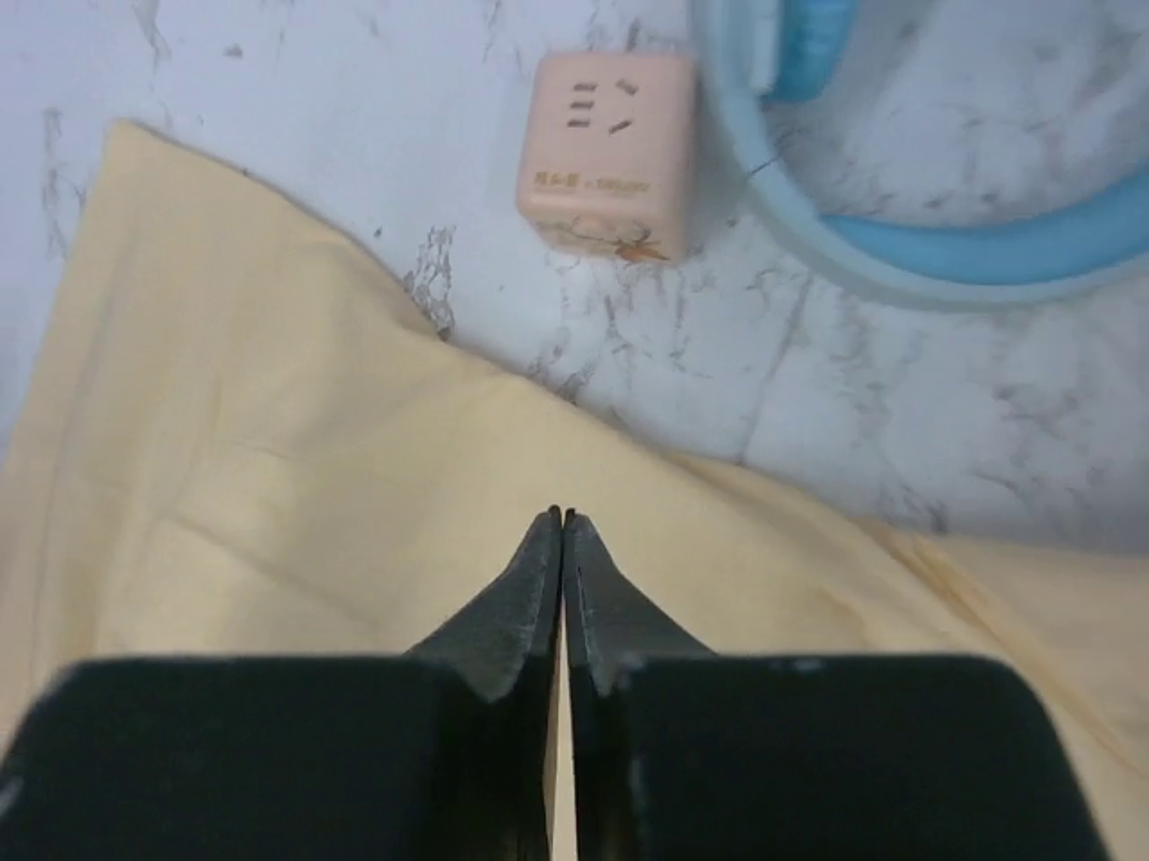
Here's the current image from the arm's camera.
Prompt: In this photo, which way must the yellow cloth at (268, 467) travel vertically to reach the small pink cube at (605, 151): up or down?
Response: Up.

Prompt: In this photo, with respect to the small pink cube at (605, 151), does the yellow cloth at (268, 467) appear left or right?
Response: Left.

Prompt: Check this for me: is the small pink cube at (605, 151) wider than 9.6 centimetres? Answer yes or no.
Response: No.

